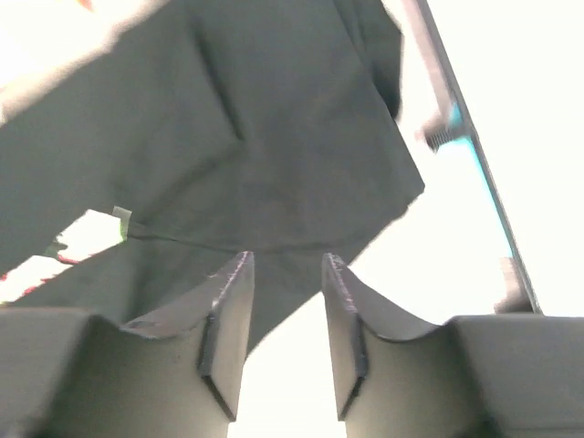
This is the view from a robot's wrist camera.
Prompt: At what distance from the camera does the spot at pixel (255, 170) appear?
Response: 0.280 metres

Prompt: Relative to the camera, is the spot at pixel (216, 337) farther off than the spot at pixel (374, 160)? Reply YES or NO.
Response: NO

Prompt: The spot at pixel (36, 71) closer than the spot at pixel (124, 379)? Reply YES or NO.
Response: NO

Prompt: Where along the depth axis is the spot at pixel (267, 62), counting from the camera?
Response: 0.268 metres

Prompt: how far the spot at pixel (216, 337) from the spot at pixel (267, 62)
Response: 0.236 metres

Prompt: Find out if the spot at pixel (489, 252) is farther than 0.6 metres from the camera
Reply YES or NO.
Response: NO

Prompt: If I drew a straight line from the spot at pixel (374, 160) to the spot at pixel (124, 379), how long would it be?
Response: 0.240 metres

